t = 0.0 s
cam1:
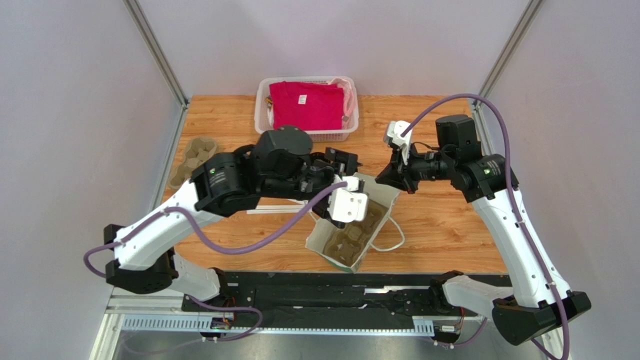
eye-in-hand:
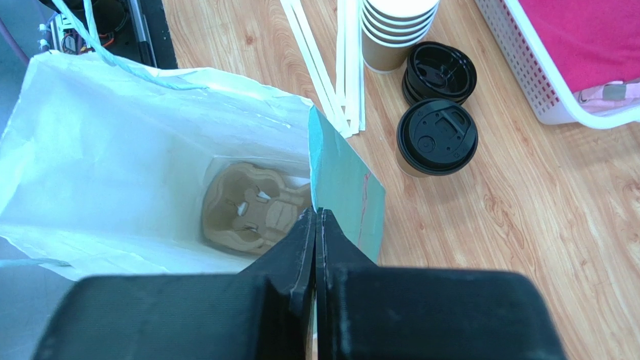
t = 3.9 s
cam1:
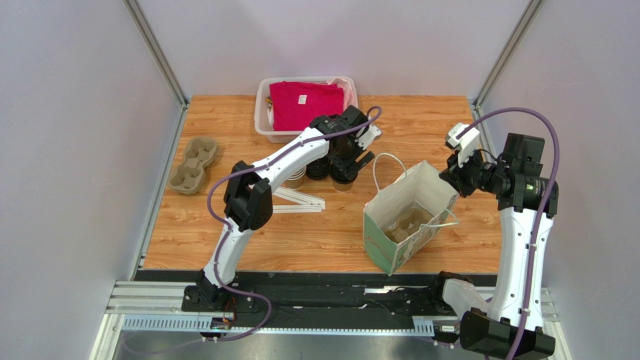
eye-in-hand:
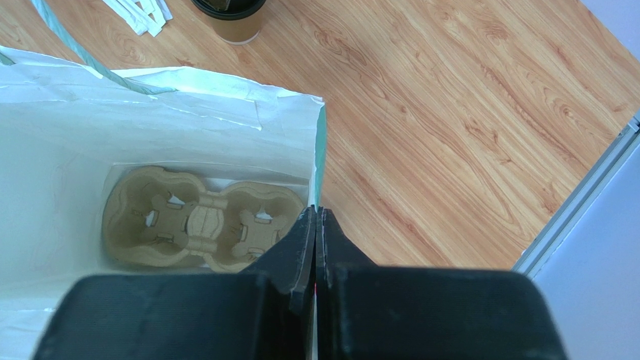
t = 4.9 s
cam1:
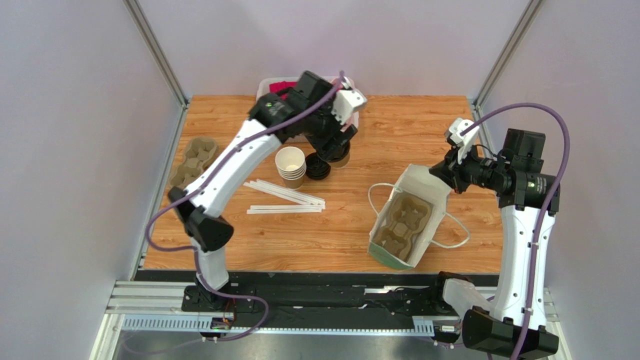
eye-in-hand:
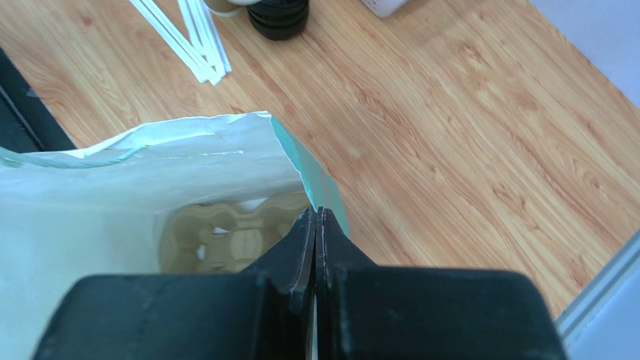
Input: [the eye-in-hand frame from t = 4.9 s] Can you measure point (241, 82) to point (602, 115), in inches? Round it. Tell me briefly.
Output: Straight-line distance, point (241, 82) to point (602, 115): 22 in.
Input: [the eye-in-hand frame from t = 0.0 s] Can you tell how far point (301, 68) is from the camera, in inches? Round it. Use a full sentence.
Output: Point (301, 68) has a depth from the camera of 19 in.
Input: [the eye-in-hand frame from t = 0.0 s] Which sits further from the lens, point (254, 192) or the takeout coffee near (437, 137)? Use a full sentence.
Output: Of the takeout coffee near (437, 137) and point (254, 192), the one with the larger depth is point (254, 192).
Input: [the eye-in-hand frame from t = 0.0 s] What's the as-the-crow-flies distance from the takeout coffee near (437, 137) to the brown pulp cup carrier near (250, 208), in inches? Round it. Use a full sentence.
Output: Taking depth into account, the takeout coffee near (437, 137) and the brown pulp cup carrier near (250, 208) are 9 in apart.
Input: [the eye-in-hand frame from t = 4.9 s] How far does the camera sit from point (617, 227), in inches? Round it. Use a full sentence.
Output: From the lens, point (617, 227) is about 19 in away.
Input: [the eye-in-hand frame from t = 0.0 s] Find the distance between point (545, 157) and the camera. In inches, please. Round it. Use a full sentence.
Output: The distance from the camera to point (545, 157) is 18 in.
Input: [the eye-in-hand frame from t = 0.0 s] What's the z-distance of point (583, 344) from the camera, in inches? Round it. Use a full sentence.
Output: In camera coordinates, point (583, 344) has a depth of 16 in.
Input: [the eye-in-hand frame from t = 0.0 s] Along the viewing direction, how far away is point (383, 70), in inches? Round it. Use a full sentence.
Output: From the lens, point (383, 70) is about 19 in away.
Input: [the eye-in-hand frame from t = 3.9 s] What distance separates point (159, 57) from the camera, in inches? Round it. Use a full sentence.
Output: The z-distance from the camera to point (159, 57) is 16 in.
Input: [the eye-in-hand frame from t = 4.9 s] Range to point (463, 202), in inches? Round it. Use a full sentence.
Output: The distance between the camera and point (463, 202) comes out to 19 in.
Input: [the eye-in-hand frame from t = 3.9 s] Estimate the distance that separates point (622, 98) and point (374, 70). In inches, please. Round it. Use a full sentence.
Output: The Euclidean distance from point (622, 98) to point (374, 70) measures 16 in.
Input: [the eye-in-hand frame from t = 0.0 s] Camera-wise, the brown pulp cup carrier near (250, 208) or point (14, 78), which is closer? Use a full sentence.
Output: The brown pulp cup carrier near (250, 208) and point (14, 78) differ in depth, and the closer of them is the brown pulp cup carrier near (250, 208).
